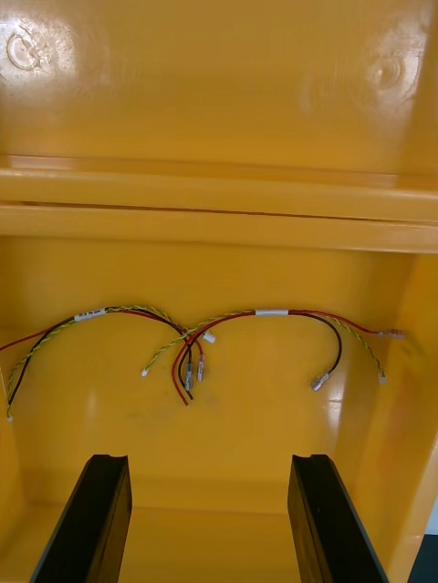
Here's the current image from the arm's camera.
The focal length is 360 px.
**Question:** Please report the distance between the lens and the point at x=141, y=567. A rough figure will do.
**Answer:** 292 millimeters

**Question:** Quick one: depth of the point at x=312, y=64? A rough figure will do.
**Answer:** 204 millimeters

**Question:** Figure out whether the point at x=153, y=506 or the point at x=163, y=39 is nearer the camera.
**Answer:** the point at x=163, y=39

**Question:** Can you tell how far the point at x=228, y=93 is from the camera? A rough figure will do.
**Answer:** 210 millimeters

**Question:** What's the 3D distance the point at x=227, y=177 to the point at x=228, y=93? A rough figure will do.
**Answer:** 66 millimeters

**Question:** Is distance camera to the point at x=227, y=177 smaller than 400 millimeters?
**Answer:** yes

